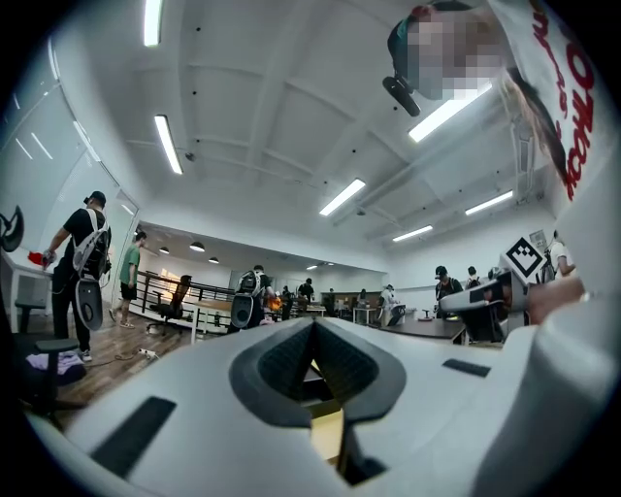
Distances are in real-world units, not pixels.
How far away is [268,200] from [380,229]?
3911 millimetres

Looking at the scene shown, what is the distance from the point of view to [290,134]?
2312 mm

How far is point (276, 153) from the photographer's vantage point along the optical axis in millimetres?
2677

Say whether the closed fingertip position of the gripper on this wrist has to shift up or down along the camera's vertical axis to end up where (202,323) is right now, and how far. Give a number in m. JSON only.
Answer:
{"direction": "down", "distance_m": 1.584}

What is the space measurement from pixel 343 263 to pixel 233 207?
355.8cm

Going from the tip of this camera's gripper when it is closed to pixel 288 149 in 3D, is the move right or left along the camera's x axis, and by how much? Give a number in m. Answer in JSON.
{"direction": "left", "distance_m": 0.462}

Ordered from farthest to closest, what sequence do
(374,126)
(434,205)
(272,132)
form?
(434,205) > (272,132) > (374,126)

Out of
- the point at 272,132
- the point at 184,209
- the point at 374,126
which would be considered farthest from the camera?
the point at 184,209

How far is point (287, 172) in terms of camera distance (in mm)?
3177

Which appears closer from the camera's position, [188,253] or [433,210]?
[433,210]

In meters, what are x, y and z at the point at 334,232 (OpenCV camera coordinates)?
(0.756, -0.512, 4.718)

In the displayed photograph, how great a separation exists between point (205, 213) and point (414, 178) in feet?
15.81

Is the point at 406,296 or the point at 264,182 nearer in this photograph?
the point at 264,182

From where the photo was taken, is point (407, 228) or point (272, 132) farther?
point (407, 228)

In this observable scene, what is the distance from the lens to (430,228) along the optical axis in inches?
128.60

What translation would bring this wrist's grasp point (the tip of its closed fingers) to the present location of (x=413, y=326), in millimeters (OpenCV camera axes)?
(1269, 925, 1364)

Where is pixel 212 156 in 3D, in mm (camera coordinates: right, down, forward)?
(-2108, -1969, 2501)

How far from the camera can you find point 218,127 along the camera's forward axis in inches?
79.26

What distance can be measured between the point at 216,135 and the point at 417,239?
21.836ft

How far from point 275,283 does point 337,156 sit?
5.11 m

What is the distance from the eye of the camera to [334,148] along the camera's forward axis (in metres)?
2.42

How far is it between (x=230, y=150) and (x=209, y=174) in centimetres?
105.0

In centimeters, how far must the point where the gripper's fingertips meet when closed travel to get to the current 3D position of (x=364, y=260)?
525.4

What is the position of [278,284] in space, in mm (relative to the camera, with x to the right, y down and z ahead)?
(-1348, 1548, 5971)

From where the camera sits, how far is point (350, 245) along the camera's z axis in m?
4.89

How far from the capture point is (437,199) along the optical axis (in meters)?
3.09

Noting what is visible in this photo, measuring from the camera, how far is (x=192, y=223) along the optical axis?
2894mm
